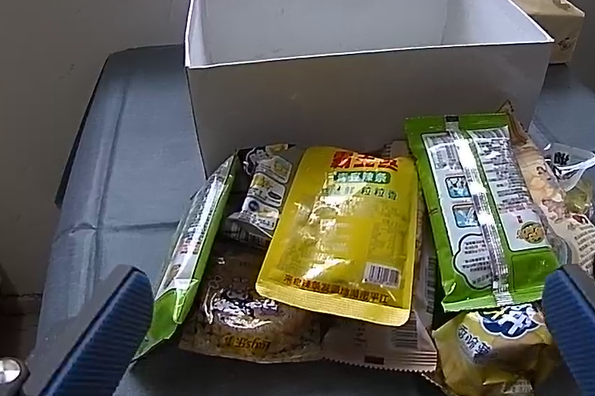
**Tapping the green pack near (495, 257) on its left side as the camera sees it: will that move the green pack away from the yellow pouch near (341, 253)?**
yes

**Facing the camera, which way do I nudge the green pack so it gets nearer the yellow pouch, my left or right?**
right

